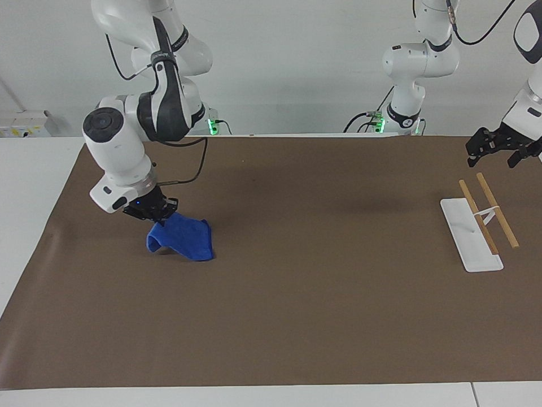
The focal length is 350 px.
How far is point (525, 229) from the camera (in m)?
1.040
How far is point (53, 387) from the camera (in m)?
0.771
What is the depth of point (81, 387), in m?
0.772
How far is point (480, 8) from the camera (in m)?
1.521
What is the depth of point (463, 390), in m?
0.780
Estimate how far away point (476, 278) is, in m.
0.939
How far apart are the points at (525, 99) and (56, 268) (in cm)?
114.5
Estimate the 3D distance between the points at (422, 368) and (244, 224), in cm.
59.4
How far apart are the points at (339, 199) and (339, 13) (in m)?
0.922
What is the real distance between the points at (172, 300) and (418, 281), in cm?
64.9
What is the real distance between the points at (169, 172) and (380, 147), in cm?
72.8
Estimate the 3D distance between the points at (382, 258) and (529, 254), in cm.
42.4
